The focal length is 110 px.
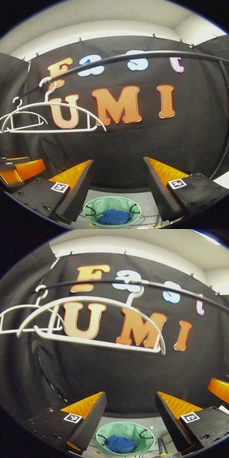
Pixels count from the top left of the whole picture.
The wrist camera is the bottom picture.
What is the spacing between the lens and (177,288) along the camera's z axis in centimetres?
18.4

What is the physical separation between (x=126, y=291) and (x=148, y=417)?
1.526m

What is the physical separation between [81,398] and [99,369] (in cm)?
46.9

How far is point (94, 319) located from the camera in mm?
702

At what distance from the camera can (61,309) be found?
652 mm

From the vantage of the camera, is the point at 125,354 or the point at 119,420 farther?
the point at 119,420

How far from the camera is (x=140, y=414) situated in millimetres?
941

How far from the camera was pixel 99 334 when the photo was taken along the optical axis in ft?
2.411

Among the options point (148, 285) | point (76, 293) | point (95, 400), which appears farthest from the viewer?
point (76, 293)

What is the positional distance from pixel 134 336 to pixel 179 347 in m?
0.438

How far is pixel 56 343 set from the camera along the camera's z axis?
0.754 metres

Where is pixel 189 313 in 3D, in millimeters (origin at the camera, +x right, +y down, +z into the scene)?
(648, -318, 705)

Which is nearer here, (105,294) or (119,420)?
(105,294)

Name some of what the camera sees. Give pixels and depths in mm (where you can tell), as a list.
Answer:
- blue clothes (119,444)
- wall (125,376): 816 mm
- rail (184,293): 184 mm
- white hangers (93,324)
- green hamper (147,434)

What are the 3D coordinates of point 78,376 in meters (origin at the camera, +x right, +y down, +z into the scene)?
(-0.321, 0.314, 0.822)

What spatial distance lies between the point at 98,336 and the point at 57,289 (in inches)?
22.35

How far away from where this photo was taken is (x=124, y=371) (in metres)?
0.808

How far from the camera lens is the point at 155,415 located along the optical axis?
3.025 ft
